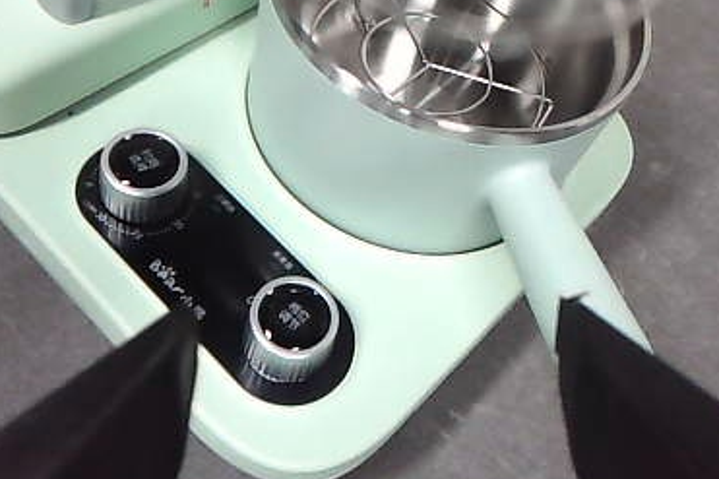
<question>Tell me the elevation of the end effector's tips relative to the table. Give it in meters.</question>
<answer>0.252</answer>
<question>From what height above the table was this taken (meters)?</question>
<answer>0.364</answer>
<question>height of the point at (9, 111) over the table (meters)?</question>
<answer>0.071</answer>
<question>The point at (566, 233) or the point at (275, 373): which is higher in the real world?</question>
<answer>point at (566, 233)</answer>
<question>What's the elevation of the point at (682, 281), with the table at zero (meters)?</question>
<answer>0.000</answer>
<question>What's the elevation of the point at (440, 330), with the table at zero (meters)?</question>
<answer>0.054</answer>
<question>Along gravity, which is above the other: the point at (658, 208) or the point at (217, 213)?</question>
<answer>point at (217, 213)</answer>
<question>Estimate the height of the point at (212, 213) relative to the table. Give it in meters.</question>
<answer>0.056</answer>
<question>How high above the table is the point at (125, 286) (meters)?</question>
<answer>0.056</answer>
